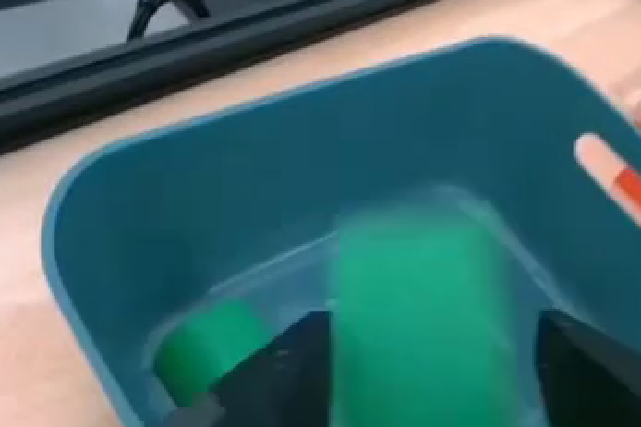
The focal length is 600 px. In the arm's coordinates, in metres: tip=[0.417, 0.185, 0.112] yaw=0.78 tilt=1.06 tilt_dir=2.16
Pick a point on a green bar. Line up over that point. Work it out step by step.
Green bar: at (414, 365)
Where the gripper would land: (429, 346)
Error right in the picture ≈ -0.004 m
Error up in the picture ≈ -0.005 m
Picture right, in the arm's axes = (cos(yaw), sin(yaw)) = (cos(0.78), sin(0.78)) = (0.711, 0.703)
Picture up, in the arm's axes = (-sin(yaw), cos(yaw)) = (-0.703, 0.711)
Move = error right × picture right + error up × picture up = -0.004 × (0.711, 0.703) + (-0.005) × (-0.703, 0.711) = (0.001, -0.006) m
Goal = tip + move = (0.417, 0.185) + (0.001, -0.006) = (0.418, 0.179) m
Distance to move = √(0.001² + (-0.006)²) = 0.006 m
Lined up already (within 0.02 m)? 0.006 < 0.02, so yes
